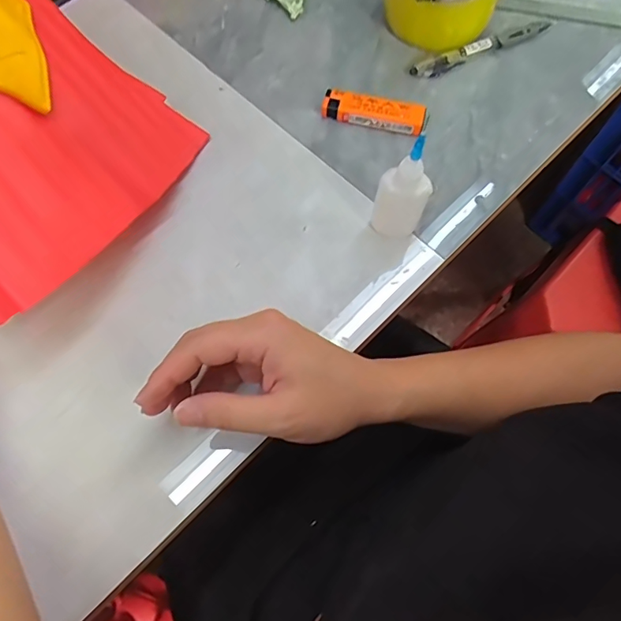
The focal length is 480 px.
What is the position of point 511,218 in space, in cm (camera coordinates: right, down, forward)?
(52.3, -23.7, 125.3)

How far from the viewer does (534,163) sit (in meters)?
0.38

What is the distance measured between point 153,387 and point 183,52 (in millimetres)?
313

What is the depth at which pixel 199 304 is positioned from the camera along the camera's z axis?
0.33 meters

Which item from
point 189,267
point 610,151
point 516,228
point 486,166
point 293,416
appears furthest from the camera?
point 516,228

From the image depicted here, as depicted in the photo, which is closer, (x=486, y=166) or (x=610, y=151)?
(x=486, y=166)

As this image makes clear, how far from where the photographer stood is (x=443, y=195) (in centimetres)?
36.8

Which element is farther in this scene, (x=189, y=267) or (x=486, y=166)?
(x=486, y=166)

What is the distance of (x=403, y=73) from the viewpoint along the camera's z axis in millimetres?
415

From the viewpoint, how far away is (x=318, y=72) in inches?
16.21

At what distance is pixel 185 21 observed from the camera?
0.43 meters

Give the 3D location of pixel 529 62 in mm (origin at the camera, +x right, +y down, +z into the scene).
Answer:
(187, -211, 420)

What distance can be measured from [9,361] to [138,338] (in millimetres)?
80

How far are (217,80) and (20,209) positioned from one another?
0.21m

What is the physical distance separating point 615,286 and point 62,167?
0.67 metres

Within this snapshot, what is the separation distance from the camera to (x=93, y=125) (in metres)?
0.31

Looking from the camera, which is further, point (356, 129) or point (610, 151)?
point (610, 151)

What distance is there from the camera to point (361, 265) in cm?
34.4

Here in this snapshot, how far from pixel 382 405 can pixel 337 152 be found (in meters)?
0.21

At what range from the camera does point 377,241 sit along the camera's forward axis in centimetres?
35.1

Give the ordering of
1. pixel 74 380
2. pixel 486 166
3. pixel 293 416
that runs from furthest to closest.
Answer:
pixel 486 166 → pixel 74 380 → pixel 293 416

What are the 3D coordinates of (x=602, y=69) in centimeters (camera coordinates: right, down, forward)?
(25.5, -21.0, 42.9)

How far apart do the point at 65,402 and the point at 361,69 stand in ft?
1.15
